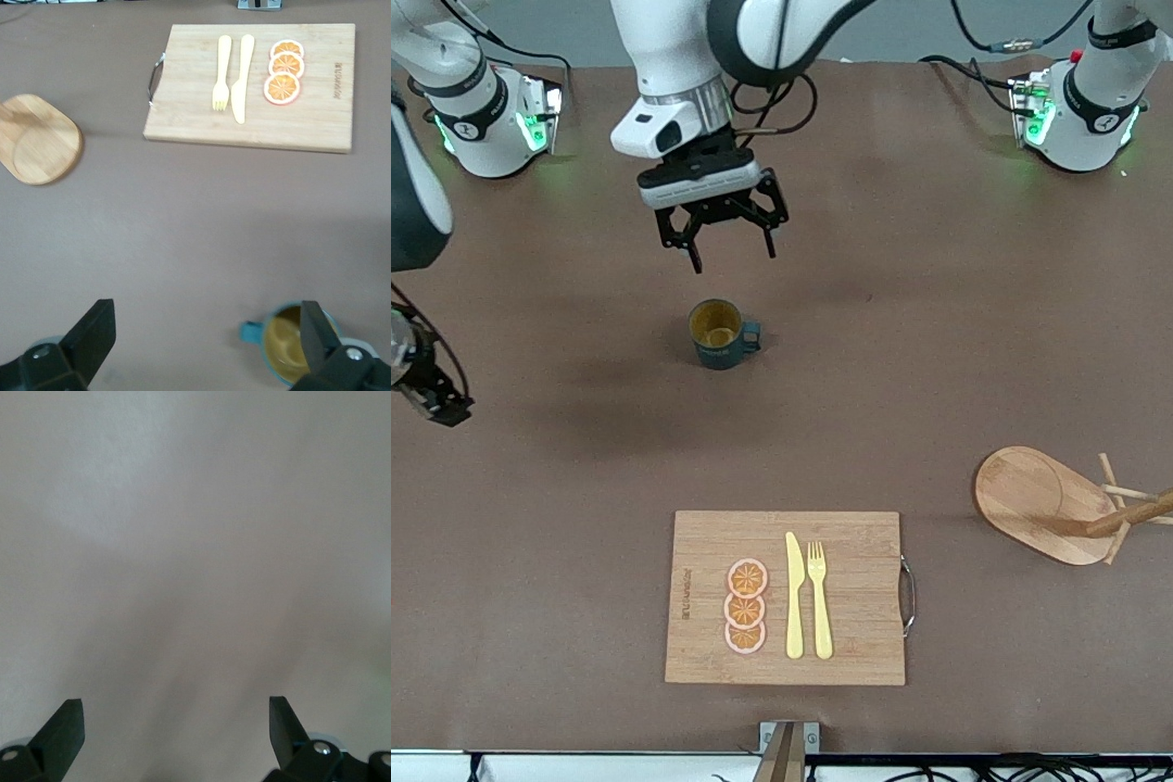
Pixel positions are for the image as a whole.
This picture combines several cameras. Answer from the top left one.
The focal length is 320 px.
Where's the cup at 283,343 relative to the claw, left or right?
=> right
If I want the jaws centered on the cup at 283,343 vertically in the wrist view, how far up or down do I go, in metres? Round it. Use signs: + is down.
=> 0.12
What's the distance from my viewpoint to the cup at 283,343, in metres? Round it.
=> 0.37
